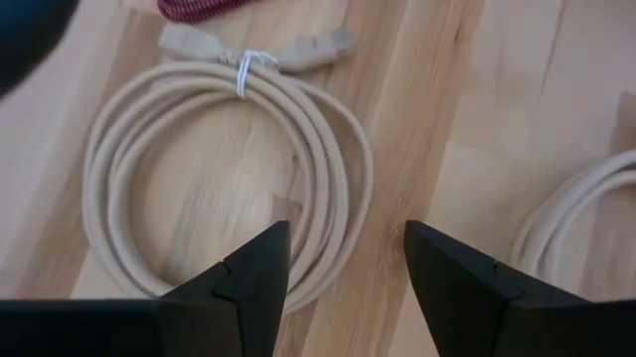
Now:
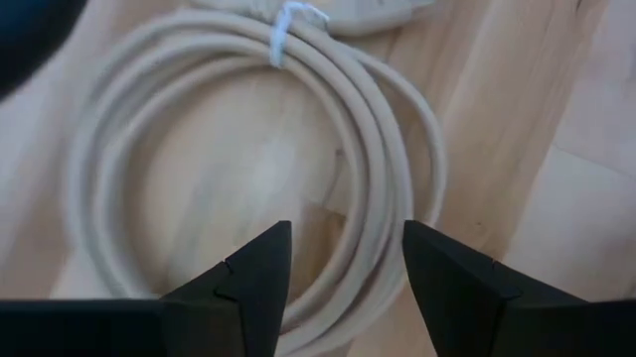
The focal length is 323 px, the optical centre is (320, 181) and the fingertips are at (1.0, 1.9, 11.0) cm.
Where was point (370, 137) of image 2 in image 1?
[315, 148]
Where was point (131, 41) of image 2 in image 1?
[130, 87]
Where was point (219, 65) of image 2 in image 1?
[199, 99]
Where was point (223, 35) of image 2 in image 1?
[200, 77]
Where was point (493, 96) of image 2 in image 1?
[404, 109]
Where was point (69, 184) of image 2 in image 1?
[86, 198]
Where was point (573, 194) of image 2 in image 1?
[468, 175]
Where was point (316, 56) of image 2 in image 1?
[272, 89]
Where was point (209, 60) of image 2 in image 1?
[191, 96]
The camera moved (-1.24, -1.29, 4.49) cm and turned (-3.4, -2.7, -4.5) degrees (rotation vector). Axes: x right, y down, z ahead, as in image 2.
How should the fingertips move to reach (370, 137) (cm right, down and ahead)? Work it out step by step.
Same point in image 1: (315, 148)
Lens distortion: small
With the camera's turn undone = (315, 148) rotated by (3.4, 2.7, 4.5) degrees = (334, 129)
Parallax in x = 334 − 370 = -36 px
Pixels from centre = 334 − 320 = 14 px
Depth = (focal length × move right − pixels from centre × move ahead) ÷ parallax = (323 × (-1.24) − 14 × 4.49) ÷ (-36) = (-400.52 − 62.86) ÷ (-36) = -463.38 ÷ (-36) = 12.9 cm
Right of the camera = (x − centre x) × depth ÷ focal length = (370 − 320) × 12.9 ÷ 323 = 2.0 cm
Down from the camera = (y − centre y) × depth ÷ focal length = (137 − 181) × 12.9 ÷ 323 = -1.8 cm
From the fingertips = (right, down, depth) − fingertips = (2.0, -1.8, 12.9) − (1.0, 1.9, 11.0) = (1.0, -3.7, 1.9) cm
Between the fingers? no
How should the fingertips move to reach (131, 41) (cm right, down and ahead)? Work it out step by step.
Same point in image 1: (130, 87)
Lens distortion: small
With the camera's turn undone = (130, 87) rotated by (3.4, 2.7, 4.5) degrees = (155, 54)
Parallax in x = 155 − 131 = 24 px
Pixels from centre = 155 − 320 = -165 px
Depth = (focal length × move right − pixels from centre × move ahead) ÷ parallax = (323 × (-1.24) − (-165) × 4.49) ÷ 24 = (-400.52 − (-740.85)) ÷ 24 = 340.33 ÷ 24 = 14.2 cm
Right of the camera ≈ -8.4 cm
Down from the camera ≈ -6.3 cm
From the fingertips = (right, down, depth) − fingertips = (-8.4, -6.3, 14.2) − (1.0, 1.9, 11.0) = (-9.4, -8.2, 3.2) cm
Between the fingers? no
